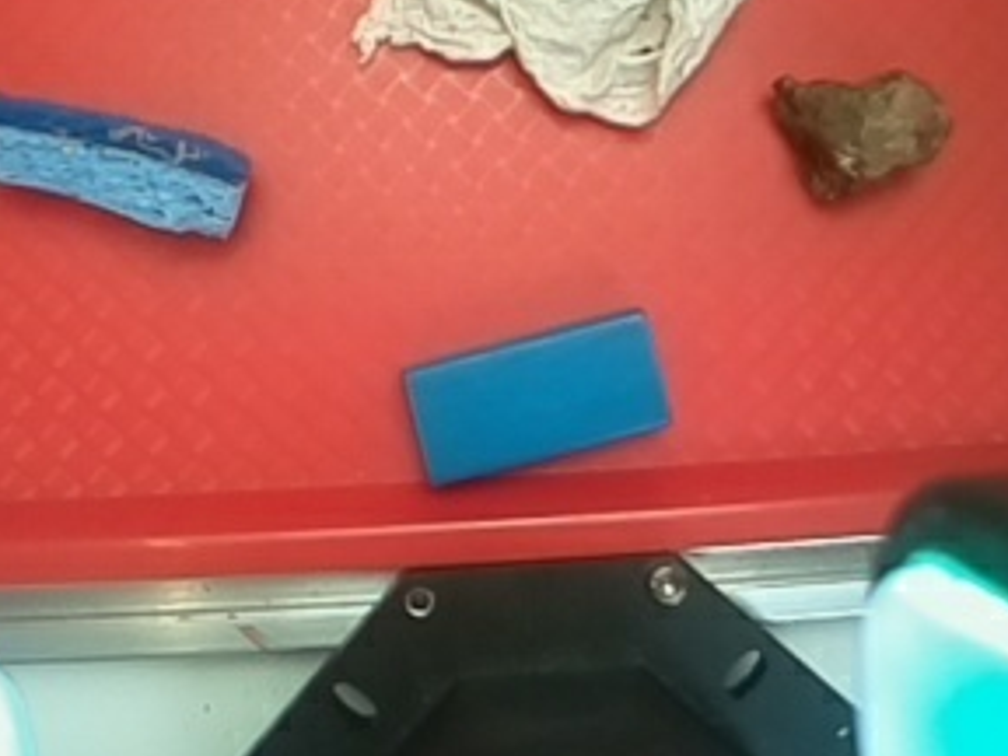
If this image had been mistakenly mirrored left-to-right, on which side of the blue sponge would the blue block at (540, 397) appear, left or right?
Left
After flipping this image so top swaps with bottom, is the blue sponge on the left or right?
Left
